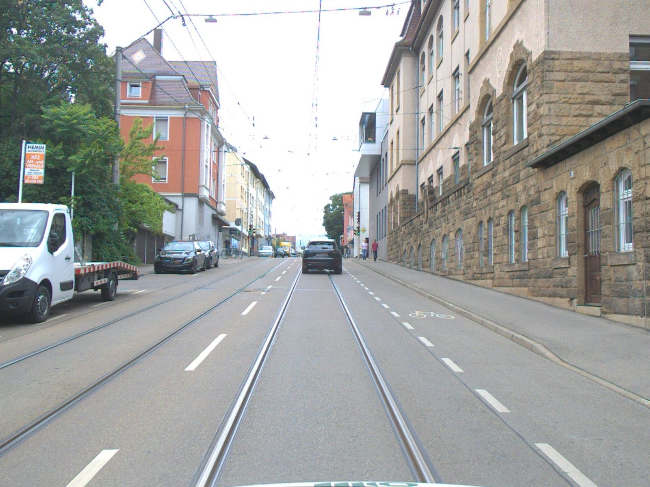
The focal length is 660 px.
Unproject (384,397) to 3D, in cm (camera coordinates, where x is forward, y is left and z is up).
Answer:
(667, -60, -149)

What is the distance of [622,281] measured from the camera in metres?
12.2

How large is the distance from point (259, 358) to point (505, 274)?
12.6m

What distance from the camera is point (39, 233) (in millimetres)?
13851

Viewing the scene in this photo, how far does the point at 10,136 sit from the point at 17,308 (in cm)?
1841

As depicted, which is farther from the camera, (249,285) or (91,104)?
(91,104)

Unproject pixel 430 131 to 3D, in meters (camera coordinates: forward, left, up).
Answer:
(39.42, -6.32, 6.46)

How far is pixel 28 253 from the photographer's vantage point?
1222 centimetres

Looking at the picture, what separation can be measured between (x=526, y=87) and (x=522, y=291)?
18.1ft

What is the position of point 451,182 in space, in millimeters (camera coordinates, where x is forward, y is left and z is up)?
(32458, -6274, 2889)

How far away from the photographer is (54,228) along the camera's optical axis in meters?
13.3

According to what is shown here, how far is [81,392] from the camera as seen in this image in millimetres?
6720

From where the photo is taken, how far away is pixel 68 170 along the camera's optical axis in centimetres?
2650

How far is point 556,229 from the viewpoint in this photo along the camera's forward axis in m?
15.6

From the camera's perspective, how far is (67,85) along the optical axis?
3224 cm

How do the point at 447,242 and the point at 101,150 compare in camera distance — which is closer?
the point at 101,150

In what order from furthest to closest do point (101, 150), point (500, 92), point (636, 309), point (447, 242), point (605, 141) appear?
point (447, 242) → point (101, 150) → point (500, 92) → point (605, 141) → point (636, 309)

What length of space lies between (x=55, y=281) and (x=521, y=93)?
44.4 ft

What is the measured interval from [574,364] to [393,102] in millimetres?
42159

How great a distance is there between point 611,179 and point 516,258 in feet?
21.5

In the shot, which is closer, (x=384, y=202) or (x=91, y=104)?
(x=91, y=104)

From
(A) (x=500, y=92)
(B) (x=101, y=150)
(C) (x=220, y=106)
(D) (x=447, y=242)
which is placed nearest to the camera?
(A) (x=500, y=92)

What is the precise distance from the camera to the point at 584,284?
14.2 meters
